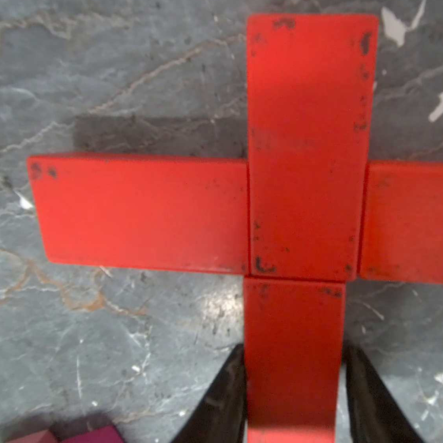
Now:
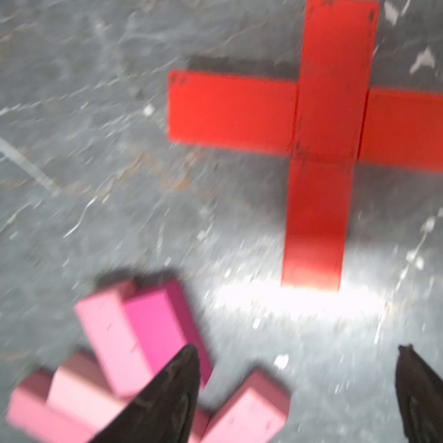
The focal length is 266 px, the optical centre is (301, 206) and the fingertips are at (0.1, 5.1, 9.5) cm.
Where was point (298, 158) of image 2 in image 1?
[259, 284]
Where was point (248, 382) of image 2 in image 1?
out of view
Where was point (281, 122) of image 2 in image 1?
[225, 226]
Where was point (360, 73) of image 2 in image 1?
[352, 141]
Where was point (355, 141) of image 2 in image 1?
[351, 250]
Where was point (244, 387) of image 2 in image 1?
out of view
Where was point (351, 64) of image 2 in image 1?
[336, 127]
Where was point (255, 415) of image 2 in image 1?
out of view
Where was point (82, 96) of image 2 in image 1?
out of view
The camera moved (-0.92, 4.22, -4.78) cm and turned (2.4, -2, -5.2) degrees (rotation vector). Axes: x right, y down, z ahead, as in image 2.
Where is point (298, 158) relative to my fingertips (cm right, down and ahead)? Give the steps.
Same point in image 1: (259, 284)
Lens distortion: small
Corrected for the turn = (259, 284) rotated by (-2.4, 2, 5.2) degrees = (261, 292)
Disparity in y = 292 - 158 = 134 px
Pixels from centre = 292 - 206 = 86 px
Depth = (focal length * move down - pixels from centre * move ahead) / disparity = (266 * 4.22 - 86 * (-4.78)) / 134 = (1122.52 - (-411.08)) / 134 = 1533.6 / 134 = 11.4 cm
Right of the camera ≈ -0.1 cm
Down from the camera ≈ -1.9 cm
From the fingertips = (right, down, depth) - fingertips = (-0.1, -1.9, 11.4) - (0.1, 5.1, 9.5) = (-0.2, -7.0, 1.9) cm
Is that point where the fingertips would close? no
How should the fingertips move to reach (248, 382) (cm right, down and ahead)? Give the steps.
Same point in image 1: out of view, so can't triangulate
Estimated depth ≈ 15.9 cm
Right of the camera ≈ -3.1 cm
Down from the camera ≈ 9.8 cm
From the fingertips = (right, down, depth) - fingertips = (-3.1, 9.8, 15.9) - (0.1, 5.1, 9.5) = (-3.2, 4.7, 6.4) cm
Is that point where the fingertips would close? no
